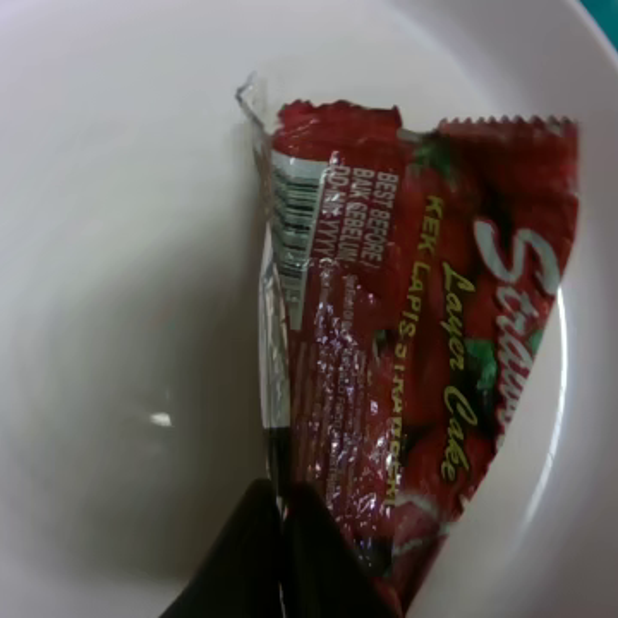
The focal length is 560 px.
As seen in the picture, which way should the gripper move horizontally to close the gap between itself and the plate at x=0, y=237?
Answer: left
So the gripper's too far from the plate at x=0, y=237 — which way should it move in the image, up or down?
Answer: up
